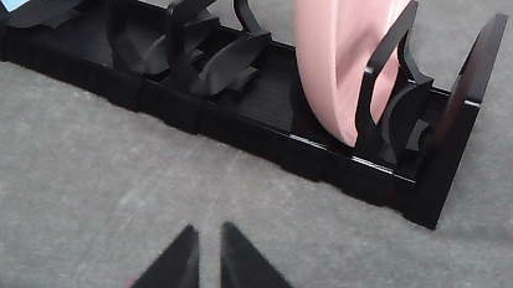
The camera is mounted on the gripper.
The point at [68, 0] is 0.8 inches above the work surface.
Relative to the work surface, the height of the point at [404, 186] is 0.6 inches.
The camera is 8.3 inches above the work surface.
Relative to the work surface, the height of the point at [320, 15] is 4.3 inches.
